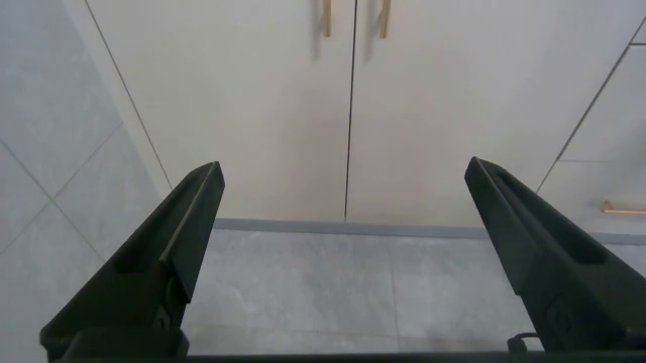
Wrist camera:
**Question:** Depth reading at the spot at pixel (86, 30)?
**Answer:** Approx. 0.505 m.

**Question:** Compute the depth of the spot at pixel (535, 49) in camera coordinates.
**Answer:** Approx. 0.512 m.

**Question:** From this vantage point, how far off is the spot at pixel (514, 96)?
**Answer:** Approx. 0.571 m.

**Question:** Please tell me the depth of the spot at pixel (130, 161) as seen from the camera.
**Answer:** Approx. 0.652 m.

**Question:** The spot at pixel (294, 292): more than 0.5 m from the lens or not? Write 1 for yes and 0 for no.
**Answer:** 1

**Question:** Guess how far the spot at pixel (50, 63) is from the lens.
**Answer:** Approx. 0.454 m.

**Question:** So is the spot at pixel (454, 54) further from the camera than 0.3 m, would you say? Write 1 for yes and 0 for no.
**Answer:** 1

**Question:** In three-dimensional space, how far apart are the spot at pixel (514, 96) and the spot at pixel (454, 54)?
**Answer:** Approx. 0.145 m.

